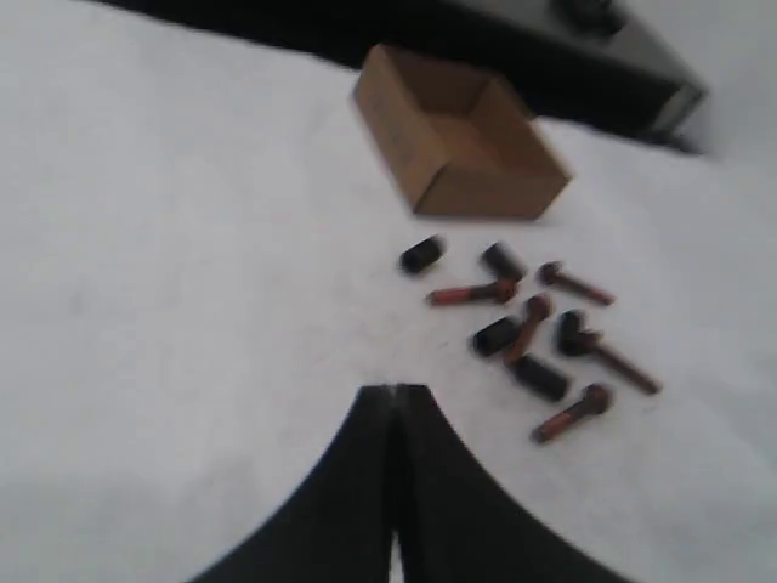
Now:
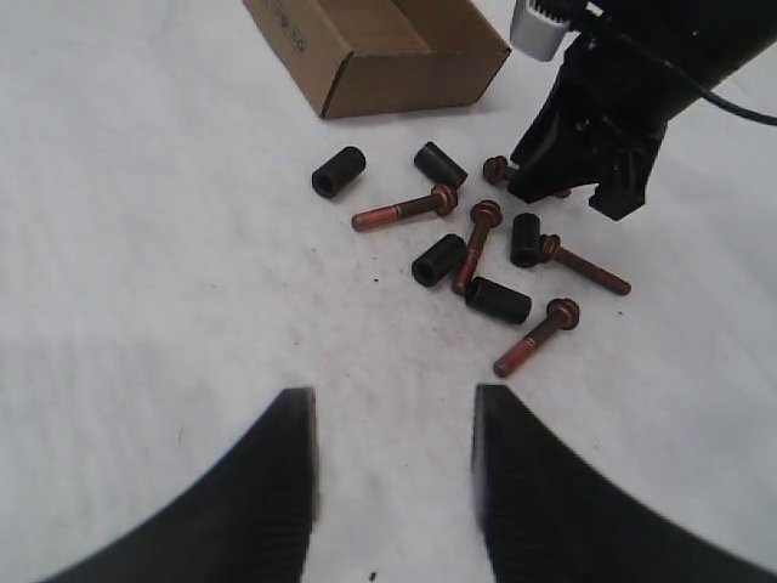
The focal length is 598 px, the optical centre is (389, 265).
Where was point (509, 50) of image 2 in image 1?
[568, 179]
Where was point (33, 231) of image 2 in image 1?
[204, 268]
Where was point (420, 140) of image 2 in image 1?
[490, 240]
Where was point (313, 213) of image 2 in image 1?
[400, 285]
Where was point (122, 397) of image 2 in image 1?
[252, 395]
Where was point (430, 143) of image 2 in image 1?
[498, 244]
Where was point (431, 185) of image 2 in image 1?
[495, 277]
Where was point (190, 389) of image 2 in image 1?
[299, 399]
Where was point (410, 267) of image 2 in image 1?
[472, 339]
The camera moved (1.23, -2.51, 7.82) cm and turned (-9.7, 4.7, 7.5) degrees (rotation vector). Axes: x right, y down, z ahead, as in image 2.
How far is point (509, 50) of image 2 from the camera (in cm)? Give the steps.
In image 1: (568, 179)
Lens distortion: small
Corrected for the turn = (568, 179) rotated by (9.7, -4.7, -7.5) degrees = (503, 55)
Shift in x = 503 − 509 = -6 px, too small to triangulate
Depth ≈ 42.3 cm
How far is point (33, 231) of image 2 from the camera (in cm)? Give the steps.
In image 1: (204, 268)
Lens distortion: small
Corrected for the turn = (204, 268) rotated by (9.7, -4.7, -7.5) degrees = (142, 193)
Shift in x = 142 − 33 = 109 px
Pixels from centre = 142 − 389 = -247 px
Depth = (focal length × move right − pixels from centre × move ahead) ÷ shift = (598 × 1.23 − (-247) × 7.82) ÷ 109 = (735.54 − (-1931.54)) ÷ 109 = 2667.08 ÷ 109 = 24.5 cm
